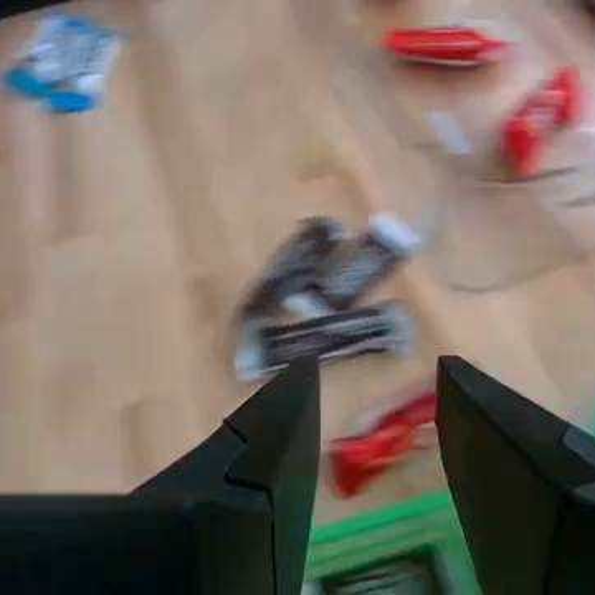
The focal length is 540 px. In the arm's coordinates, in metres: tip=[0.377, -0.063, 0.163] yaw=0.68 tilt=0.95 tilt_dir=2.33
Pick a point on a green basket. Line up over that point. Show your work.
Green basket: pixel (414, 526)
Where the gripper would land: (401, 507)
Error right in the image ≈ 0.005 m
Error up in the image ≈ -0.004 m
Image right, in the arm's axes = (cos(yaw), sin(yaw)) = (cos(0.68), sin(0.68)) = (0.778, 0.629)
Image up, in the arm's axes = (-sin(yaw), cos(yaw)) = (-0.629, 0.778)
Move = error right * image right + error up * image up = 0.005 * (0.778, 0.629) + (-0.004) * (-0.629, 0.778) = (0.006, 0.000) m
Target = tip + move = (0.377, -0.063) + (0.006, 0.000) = (0.383, -0.063) m
Length of the move = sqrt(0.006^2 + 0.000^2) = 0.006 m
Lined up to begin with (within 0.02 m)? 0.006 < 0.02, so yes
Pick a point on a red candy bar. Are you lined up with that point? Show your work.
Red candy bar: pixel (549, 109)
Where the gripper would land: (401, 507)
Error right in the image ≈ 0.108 m
Error up in the image ≈ 0.242 m
Image right, in the arm's axes = (cos(yaw), sin(yaw)) = (cos(0.68), sin(0.68)) = (0.778, 0.629)
Image up, in the arm's axes = (-sin(yaw), cos(yaw)) = (-0.629, 0.778)
Move = error right * image right + error up * image up = 0.108 * (0.778, 0.629) + 0.242 * (-0.629, 0.778) = (-0.068, 0.256) m
Target = tip + move = (0.377, -0.063) + (-0.068, 0.256) = (0.309, 0.193) m
Length of the move = sqrt((-0.068)^2 + 0.256^2) = 0.265 m
Lined up (within 0.02 m)? 0.265 >= 0.02, so no
